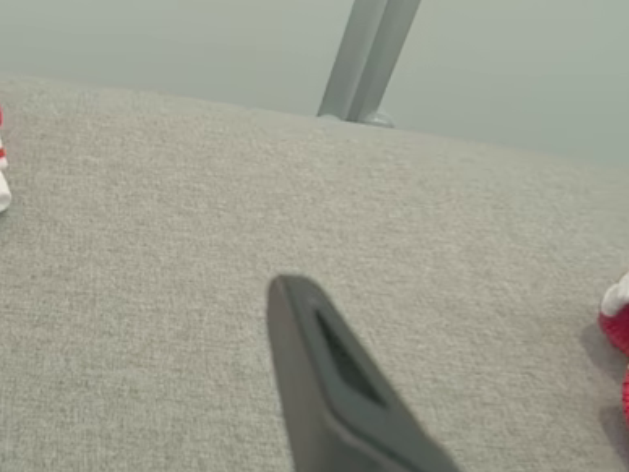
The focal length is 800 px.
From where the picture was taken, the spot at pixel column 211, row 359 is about 0.26 meters away.
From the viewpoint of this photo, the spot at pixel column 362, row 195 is 0.40 meters away.
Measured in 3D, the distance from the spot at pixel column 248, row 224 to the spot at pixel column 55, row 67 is 0.46 meters.
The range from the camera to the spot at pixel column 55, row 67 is 0.72 meters.
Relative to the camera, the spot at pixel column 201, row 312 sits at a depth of 0.28 meters.
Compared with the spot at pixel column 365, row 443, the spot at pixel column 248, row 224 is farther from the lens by 0.26 meters.
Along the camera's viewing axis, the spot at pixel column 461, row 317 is 0.33 meters out.
